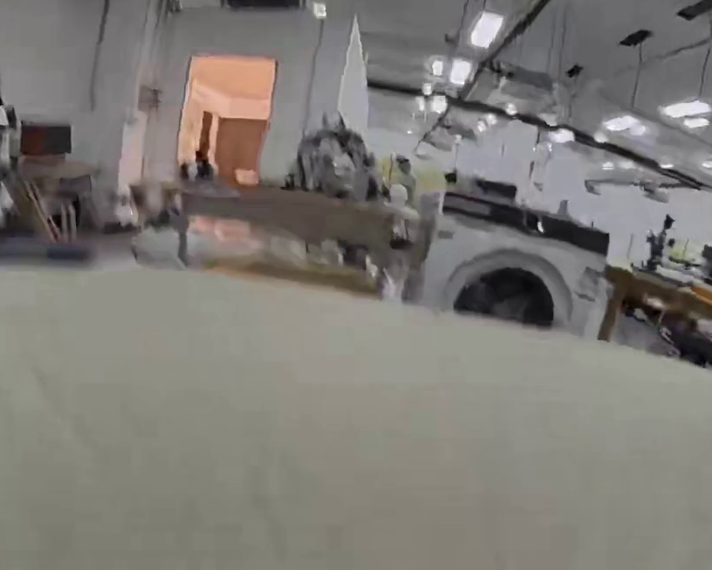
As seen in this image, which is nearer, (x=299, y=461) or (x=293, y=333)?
(x=299, y=461)

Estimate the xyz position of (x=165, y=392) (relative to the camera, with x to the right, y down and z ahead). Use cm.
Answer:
(-18.1, 9.4, 44.1)

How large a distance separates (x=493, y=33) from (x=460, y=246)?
6.517 metres

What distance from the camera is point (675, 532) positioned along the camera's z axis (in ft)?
1.179

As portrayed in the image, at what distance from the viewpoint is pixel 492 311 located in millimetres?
1618

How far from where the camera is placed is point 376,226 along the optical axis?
5.601ft

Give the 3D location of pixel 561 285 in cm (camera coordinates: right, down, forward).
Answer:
(67.0, -2.5, 156.7)

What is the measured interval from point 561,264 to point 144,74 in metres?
5.887

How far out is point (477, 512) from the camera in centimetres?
34.6

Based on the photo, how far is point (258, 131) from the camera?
641.3 centimetres

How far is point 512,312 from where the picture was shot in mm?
1612

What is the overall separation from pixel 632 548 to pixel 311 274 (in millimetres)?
1690

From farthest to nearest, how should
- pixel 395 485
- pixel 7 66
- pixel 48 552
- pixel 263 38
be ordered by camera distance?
1. pixel 263 38
2. pixel 7 66
3. pixel 395 485
4. pixel 48 552

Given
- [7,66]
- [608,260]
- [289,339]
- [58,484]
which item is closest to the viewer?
[58,484]

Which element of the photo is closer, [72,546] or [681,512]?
[72,546]

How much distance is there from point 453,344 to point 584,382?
0.225 metres

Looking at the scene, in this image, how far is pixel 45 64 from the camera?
4.787m

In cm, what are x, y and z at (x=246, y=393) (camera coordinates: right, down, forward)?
(-10.8, 10.4, 47.4)

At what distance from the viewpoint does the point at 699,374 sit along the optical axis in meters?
1.046

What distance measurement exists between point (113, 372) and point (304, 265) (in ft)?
5.341

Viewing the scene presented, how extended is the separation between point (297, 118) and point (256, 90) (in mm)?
692

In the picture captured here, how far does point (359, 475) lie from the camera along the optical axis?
370mm
